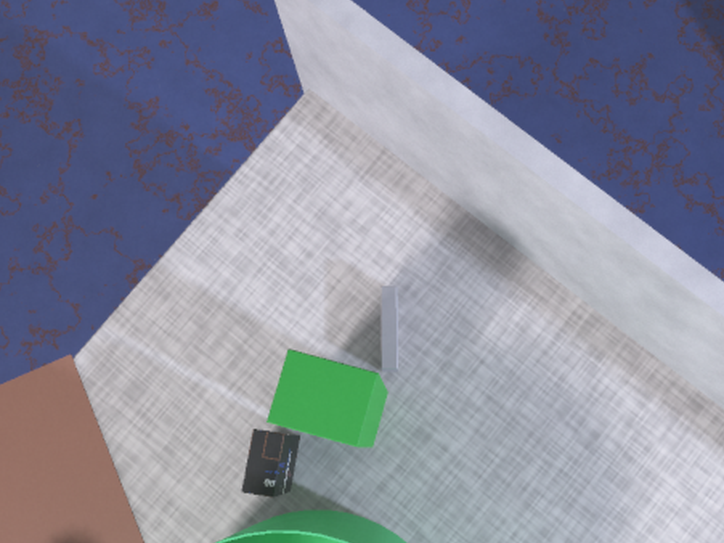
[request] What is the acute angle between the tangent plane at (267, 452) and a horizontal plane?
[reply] 0°
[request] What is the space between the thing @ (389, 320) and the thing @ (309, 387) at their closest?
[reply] 17 mm
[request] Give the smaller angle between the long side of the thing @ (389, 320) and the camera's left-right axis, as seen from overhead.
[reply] 90°
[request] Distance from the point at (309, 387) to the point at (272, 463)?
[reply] 119 mm
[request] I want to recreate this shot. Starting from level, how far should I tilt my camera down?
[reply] 76°
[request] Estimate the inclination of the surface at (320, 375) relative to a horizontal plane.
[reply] 0°
